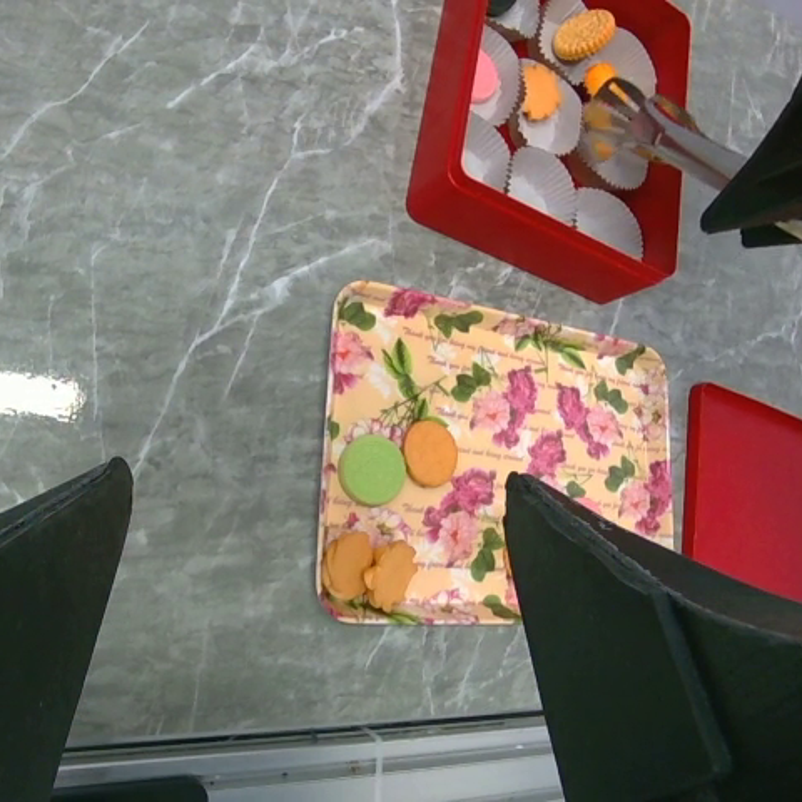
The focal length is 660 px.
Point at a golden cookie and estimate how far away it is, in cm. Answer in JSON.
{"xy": [542, 99], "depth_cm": 51.2}
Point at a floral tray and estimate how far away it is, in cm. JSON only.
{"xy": [562, 405], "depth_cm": 49.1}
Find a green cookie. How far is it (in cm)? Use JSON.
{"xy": [371, 472], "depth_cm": 41.0}
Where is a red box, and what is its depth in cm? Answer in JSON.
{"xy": [450, 201], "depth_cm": 43.0}
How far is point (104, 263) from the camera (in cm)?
37.2
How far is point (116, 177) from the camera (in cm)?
38.2
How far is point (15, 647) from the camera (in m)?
0.098
